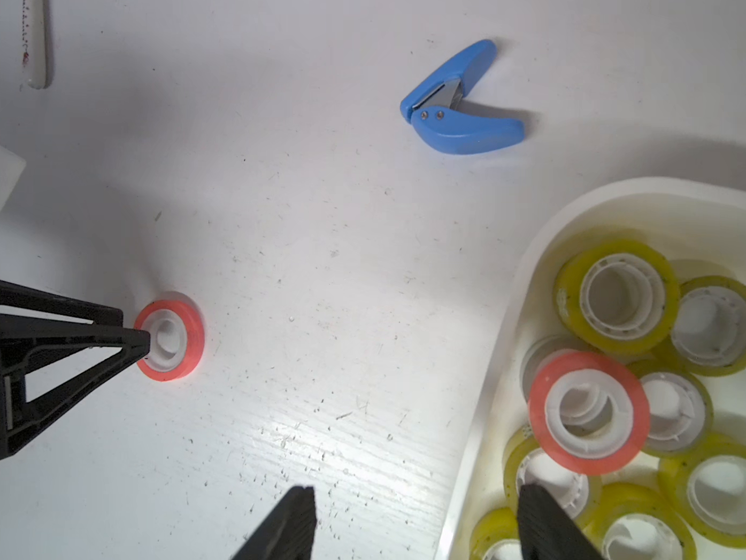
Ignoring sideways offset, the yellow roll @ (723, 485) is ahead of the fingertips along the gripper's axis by 0.064 metres.
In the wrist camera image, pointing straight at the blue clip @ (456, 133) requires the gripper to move up.
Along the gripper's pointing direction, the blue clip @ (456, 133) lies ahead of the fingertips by 0.148 metres.
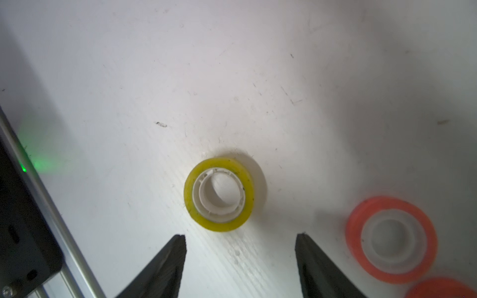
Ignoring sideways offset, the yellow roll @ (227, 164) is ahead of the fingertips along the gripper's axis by 0.031 metres.
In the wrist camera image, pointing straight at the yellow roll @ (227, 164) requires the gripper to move up.
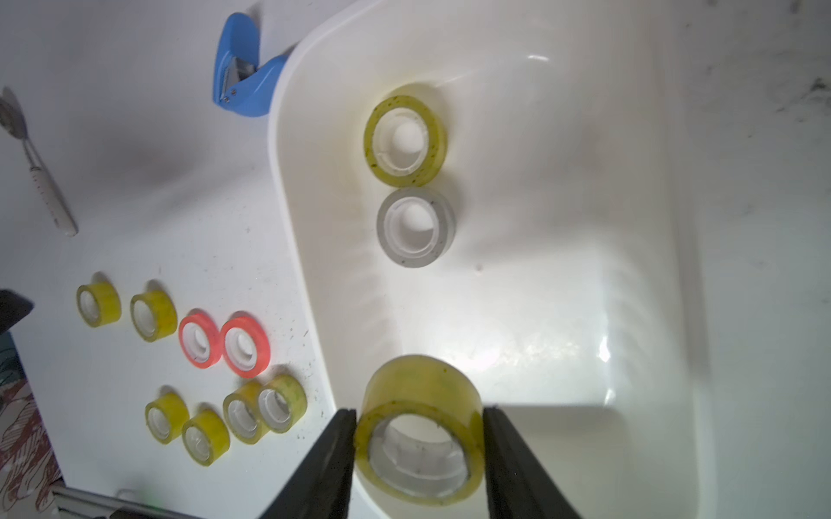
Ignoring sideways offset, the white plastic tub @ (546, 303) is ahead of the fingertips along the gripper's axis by 0.082 metres.
